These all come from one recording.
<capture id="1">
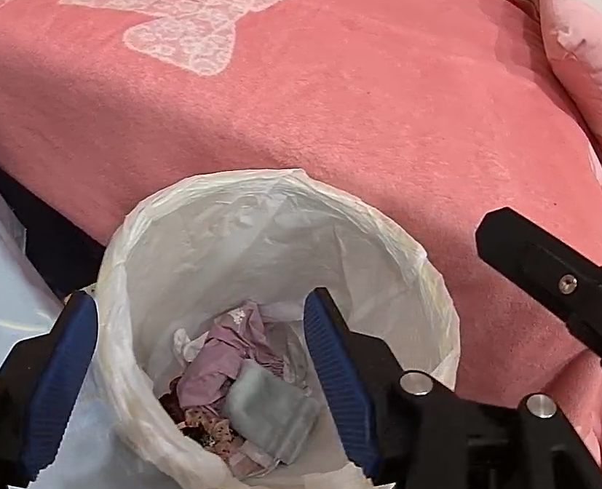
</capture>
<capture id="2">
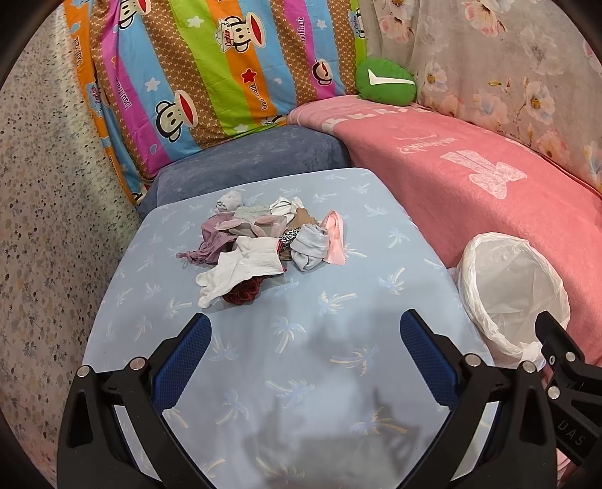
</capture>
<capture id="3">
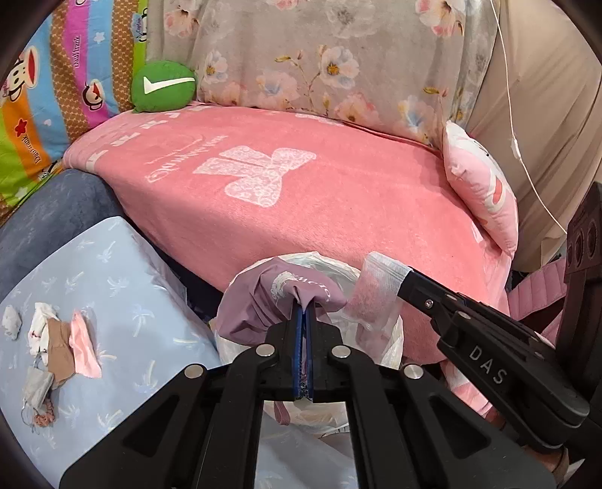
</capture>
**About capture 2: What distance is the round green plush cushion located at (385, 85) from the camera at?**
97.1 centimetres.

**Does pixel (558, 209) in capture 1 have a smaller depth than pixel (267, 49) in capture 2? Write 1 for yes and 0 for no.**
1

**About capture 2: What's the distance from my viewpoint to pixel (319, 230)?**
34.1 centimetres.

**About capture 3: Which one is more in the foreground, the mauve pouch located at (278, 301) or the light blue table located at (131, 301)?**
The mauve pouch.

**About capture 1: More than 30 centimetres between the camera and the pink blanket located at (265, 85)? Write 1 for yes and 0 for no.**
1

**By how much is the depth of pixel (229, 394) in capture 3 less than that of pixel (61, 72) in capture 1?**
29.0 centimetres.

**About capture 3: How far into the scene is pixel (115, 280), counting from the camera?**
28.0 centimetres.

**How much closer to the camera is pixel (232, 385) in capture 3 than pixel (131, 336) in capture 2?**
22.6 centimetres.

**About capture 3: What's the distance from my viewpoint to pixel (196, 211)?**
39.5 centimetres.

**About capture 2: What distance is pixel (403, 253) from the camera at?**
35.2 centimetres.

